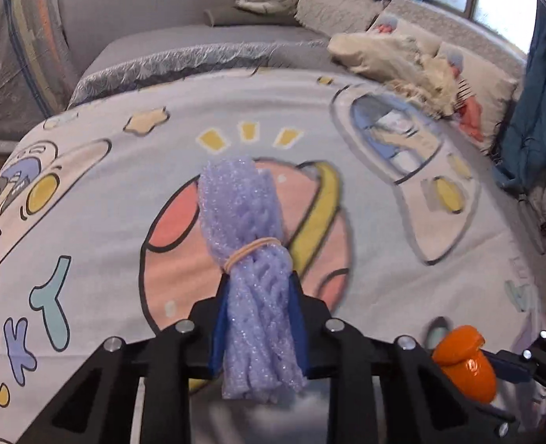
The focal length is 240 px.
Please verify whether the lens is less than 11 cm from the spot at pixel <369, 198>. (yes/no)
no
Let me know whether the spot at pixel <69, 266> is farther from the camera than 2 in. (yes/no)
yes
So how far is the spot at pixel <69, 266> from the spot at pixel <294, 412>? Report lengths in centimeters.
~17.8 cm
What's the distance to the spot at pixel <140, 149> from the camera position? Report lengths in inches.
~7.8 in
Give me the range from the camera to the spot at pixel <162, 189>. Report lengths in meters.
~0.176 m
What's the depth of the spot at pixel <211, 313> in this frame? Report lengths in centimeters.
~8.5 cm
